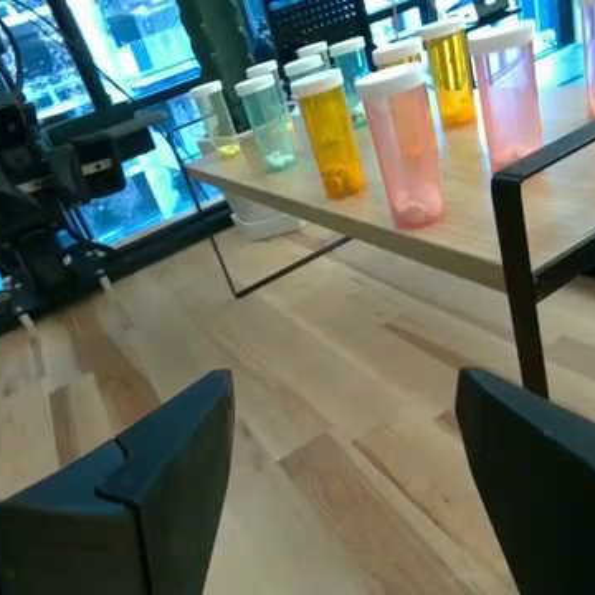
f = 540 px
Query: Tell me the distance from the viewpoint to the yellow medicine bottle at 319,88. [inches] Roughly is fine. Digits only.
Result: 10
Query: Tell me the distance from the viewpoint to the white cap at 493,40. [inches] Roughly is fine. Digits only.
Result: 8
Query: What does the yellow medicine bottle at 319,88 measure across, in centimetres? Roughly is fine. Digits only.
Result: 2
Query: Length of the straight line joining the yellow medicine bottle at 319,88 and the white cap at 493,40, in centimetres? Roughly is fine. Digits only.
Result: 8
